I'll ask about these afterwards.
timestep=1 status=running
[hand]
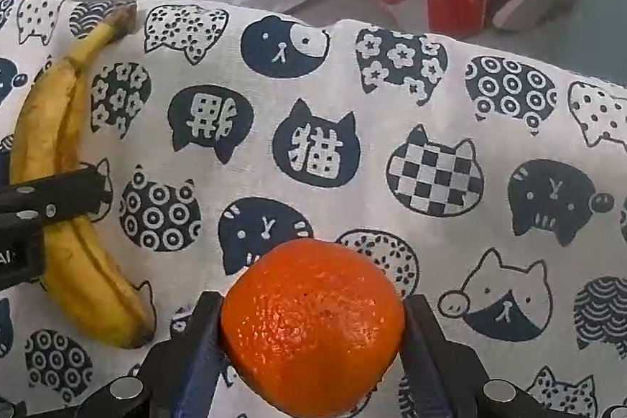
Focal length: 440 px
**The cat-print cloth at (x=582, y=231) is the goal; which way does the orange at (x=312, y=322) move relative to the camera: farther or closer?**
farther

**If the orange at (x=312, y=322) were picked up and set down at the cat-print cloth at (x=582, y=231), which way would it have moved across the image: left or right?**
right

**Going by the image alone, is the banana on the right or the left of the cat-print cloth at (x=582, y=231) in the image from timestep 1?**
left

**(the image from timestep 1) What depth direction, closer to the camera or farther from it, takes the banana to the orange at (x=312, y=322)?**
closer

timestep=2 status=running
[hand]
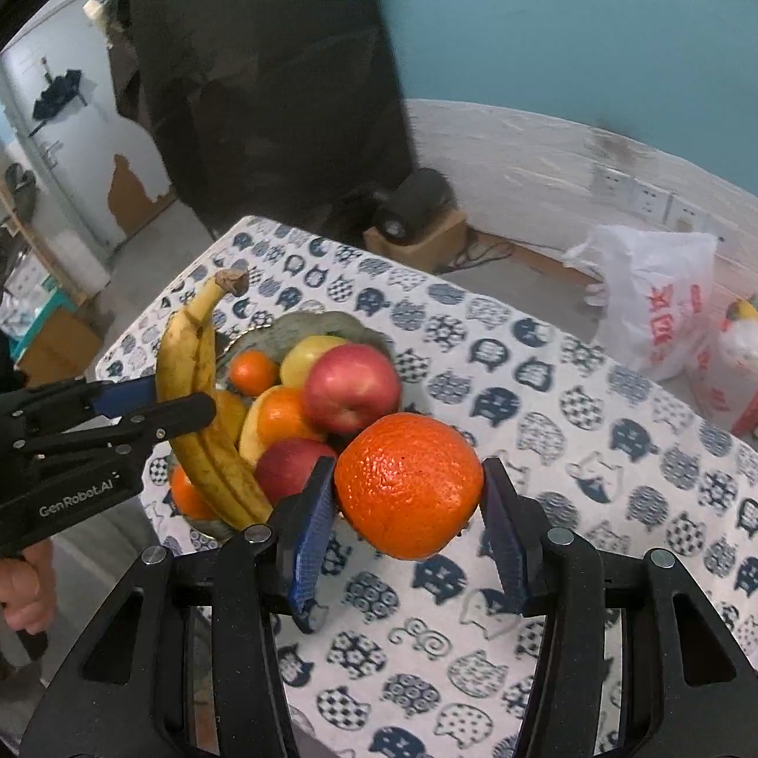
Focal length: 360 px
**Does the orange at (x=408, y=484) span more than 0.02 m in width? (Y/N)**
Y.

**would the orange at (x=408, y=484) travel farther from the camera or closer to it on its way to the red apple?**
farther

